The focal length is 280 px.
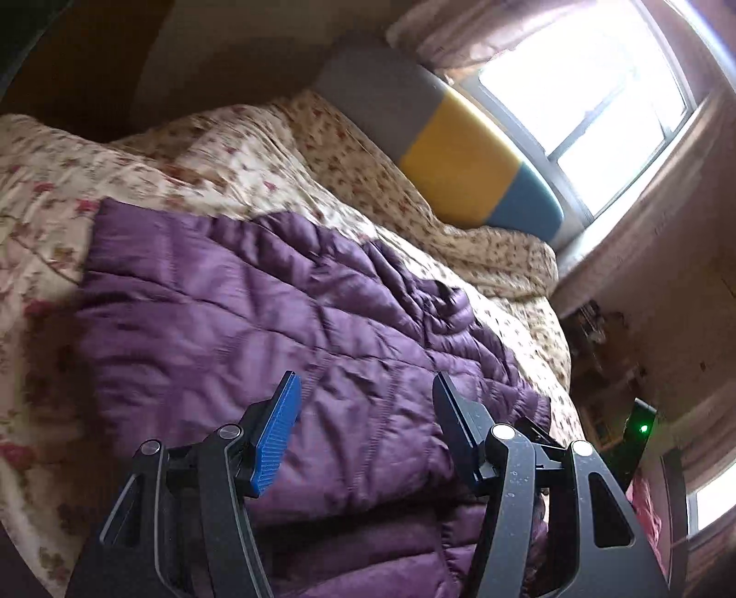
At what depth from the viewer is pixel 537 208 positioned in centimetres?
95.7

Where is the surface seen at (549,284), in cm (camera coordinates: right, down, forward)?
(78.4, -9.9, 103.7)

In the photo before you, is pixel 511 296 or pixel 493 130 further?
pixel 511 296

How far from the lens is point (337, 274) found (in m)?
0.270

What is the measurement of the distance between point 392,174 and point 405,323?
622 millimetres

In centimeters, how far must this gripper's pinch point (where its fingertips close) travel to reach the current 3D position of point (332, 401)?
4.7

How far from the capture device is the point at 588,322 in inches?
55.21

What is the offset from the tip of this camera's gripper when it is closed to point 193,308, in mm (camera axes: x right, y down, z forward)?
(-110, -34, 24)

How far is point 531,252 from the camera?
1015mm

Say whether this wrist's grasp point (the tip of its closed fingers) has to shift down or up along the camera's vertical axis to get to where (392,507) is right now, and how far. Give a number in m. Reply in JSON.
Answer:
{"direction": "down", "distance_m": 0.112}

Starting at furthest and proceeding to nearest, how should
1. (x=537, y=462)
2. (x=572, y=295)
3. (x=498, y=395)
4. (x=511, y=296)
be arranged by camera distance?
(x=572, y=295) > (x=511, y=296) > (x=498, y=395) > (x=537, y=462)

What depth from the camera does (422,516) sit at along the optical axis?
0.579 feet

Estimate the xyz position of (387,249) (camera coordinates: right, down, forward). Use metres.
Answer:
(0.026, -0.076, 0.362)

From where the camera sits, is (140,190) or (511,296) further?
(511,296)

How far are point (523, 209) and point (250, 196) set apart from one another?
38.97 inches

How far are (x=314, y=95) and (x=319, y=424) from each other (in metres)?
0.874

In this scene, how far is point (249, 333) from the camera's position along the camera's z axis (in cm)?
17.0

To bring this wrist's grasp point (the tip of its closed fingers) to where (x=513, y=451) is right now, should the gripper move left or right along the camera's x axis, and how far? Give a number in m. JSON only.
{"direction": "right", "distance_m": 0.039}

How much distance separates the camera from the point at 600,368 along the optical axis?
123.0cm

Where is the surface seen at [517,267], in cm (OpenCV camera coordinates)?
(60.9, -16.4, 102.7)

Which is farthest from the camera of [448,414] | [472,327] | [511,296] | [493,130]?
[511,296]

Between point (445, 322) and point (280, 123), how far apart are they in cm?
61.9

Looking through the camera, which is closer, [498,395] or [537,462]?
[537,462]

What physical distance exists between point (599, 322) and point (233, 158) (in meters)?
2.250

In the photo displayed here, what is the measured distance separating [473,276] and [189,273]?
3.161 ft

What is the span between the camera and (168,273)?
0.154 m

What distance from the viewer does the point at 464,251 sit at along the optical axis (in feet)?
3.106
